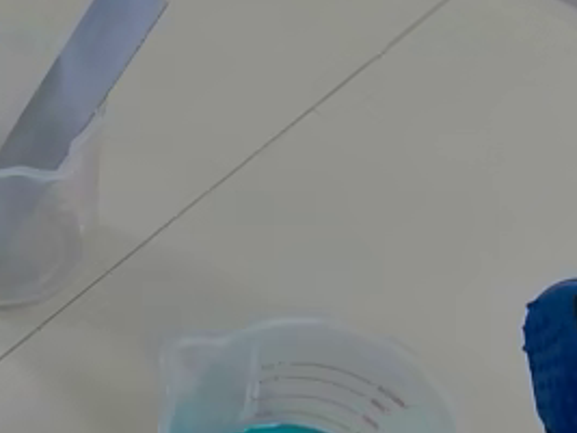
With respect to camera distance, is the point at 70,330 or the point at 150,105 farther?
the point at 150,105

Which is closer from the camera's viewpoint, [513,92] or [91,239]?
[91,239]

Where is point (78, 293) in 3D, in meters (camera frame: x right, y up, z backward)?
(-0.093, -0.034, -0.371)

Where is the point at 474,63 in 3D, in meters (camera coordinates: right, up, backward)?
(0.113, 0.092, -0.528)

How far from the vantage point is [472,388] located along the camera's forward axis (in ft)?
1.216

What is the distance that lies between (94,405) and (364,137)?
21.6 centimetres

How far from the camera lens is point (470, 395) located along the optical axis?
368 millimetres

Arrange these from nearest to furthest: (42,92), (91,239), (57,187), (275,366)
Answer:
(275,366) → (57,187) → (42,92) → (91,239)

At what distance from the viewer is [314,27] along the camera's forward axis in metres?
0.529

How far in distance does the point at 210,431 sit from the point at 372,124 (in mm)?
235

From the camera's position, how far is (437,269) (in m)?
0.414

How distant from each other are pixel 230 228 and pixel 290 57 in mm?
140

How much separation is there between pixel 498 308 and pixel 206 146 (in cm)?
16.9

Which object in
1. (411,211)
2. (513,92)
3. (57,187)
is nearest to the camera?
(57,187)

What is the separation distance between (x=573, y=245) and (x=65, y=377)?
262 mm

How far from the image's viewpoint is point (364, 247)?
41.7cm

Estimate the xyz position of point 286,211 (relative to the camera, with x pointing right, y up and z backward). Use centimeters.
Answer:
(-0.1, 0.2, -42.4)

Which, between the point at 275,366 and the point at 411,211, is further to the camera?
the point at 411,211

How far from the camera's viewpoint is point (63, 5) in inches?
19.92

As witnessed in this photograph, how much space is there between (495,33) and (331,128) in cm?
15.2

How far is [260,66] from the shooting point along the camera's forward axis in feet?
1.630

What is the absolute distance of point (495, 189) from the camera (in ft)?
1.505

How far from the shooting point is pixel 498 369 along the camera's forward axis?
37.9cm
